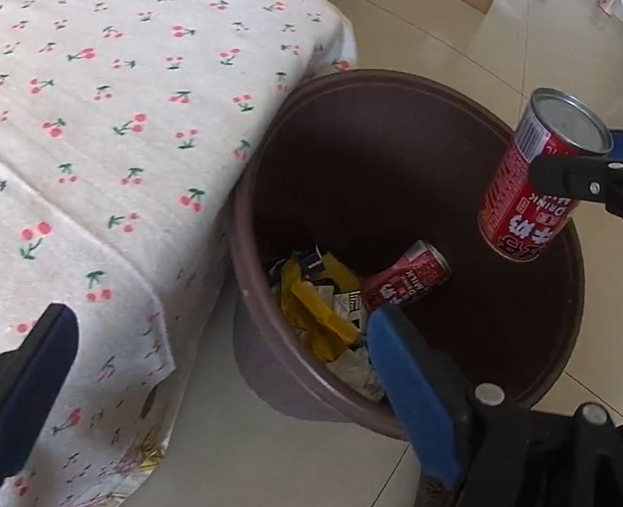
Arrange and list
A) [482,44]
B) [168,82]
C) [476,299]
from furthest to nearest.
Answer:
1. [482,44]
2. [476,299]
3. [168,82]

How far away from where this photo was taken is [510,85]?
2.835 feet

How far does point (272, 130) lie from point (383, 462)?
1.349ft

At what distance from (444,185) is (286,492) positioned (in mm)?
356

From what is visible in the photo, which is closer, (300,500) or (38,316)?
(38,316)

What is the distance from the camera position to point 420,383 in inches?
3.49

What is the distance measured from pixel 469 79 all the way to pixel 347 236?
1.889 ft

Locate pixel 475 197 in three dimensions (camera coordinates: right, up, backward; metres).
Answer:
(0.150, 0.046, -0.358)

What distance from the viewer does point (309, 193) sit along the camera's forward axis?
0.39 metres

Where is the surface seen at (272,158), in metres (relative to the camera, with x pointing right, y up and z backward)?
(-0.023, 0.058, -0.252)

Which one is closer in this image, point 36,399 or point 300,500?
point 36,399

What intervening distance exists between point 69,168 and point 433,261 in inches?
12.43

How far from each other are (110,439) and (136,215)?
0.432ft

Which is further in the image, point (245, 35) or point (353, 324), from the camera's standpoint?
point (353, 324)

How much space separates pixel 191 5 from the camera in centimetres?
24.7

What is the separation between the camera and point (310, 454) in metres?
0.44

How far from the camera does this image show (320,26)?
0.862ft

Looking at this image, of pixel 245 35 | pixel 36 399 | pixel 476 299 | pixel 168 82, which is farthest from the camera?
pixel 476 299

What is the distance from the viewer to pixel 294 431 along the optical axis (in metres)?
0.45

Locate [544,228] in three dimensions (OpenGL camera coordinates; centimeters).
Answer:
(12.5, 0.9, -19.7)

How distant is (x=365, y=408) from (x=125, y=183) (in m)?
0.15

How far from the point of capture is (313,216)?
0.44 meters

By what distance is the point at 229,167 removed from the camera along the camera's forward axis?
0.629 ft
